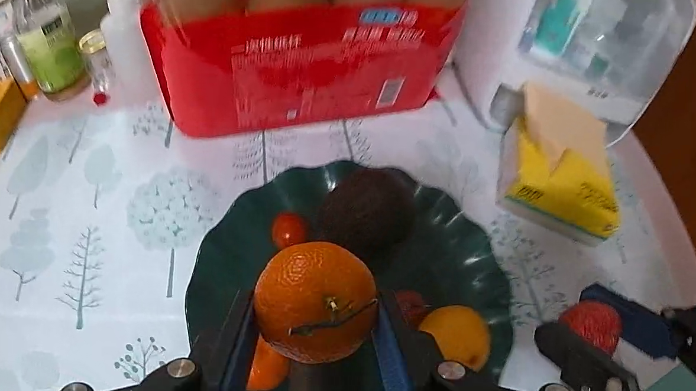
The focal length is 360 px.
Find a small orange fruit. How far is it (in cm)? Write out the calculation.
Pixel: (313, 298)
Endpoints: (253, 302), (375, 302)
Size in the image = 375 − 253 = 122 px
Actual size ≈ 3.7 cm
Distance = focal length × actual size / size in the image = 360 × 3.7 / 122 = 10.9 cm
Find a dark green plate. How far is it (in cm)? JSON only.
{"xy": [445, 258], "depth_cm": 28.0}
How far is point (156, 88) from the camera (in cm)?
37.9
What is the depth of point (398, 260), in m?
0.281
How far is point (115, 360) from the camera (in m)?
0.229
